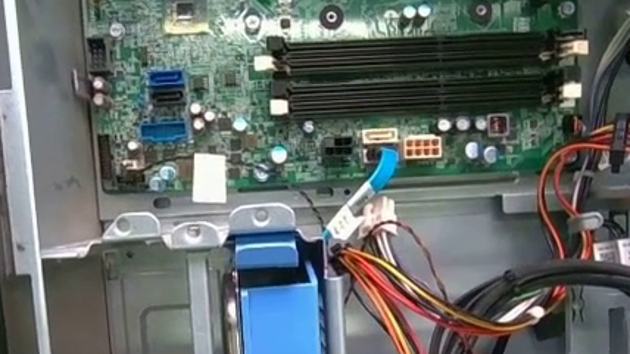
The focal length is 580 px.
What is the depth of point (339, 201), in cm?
30.8
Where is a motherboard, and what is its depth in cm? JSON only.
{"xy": [284, 40], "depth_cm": 29.1}
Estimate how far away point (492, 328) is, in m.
0.250
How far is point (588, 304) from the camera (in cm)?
26.6
